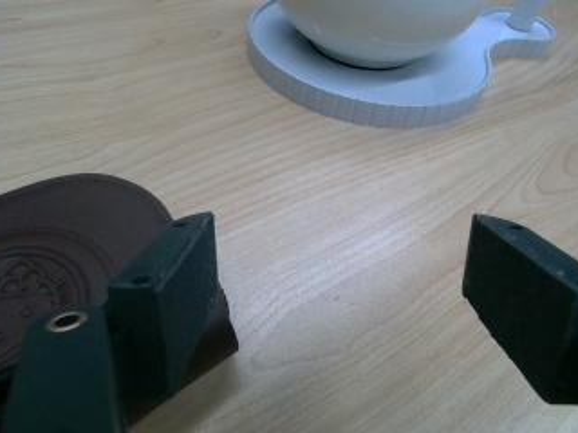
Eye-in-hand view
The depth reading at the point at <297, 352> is 0.137 m.
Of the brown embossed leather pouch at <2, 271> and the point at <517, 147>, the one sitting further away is the point at <517, 147>.
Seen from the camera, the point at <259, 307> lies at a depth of 0.147 m.
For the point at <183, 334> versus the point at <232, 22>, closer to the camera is the point at <183, 334>.
